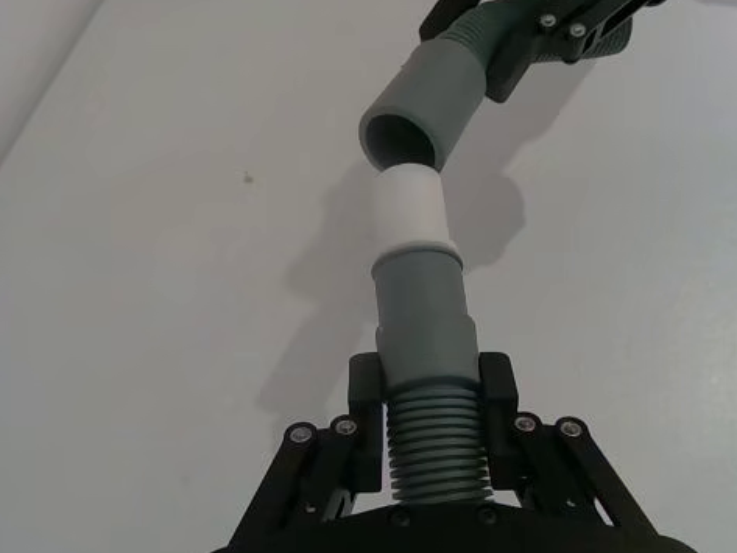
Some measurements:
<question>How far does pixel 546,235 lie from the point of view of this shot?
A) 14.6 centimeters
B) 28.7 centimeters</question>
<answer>B</answer>
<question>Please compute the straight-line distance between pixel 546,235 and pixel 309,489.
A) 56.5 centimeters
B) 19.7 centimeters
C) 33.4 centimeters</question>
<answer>B</answer>
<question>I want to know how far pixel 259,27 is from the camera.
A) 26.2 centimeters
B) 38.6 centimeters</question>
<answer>B</answer>
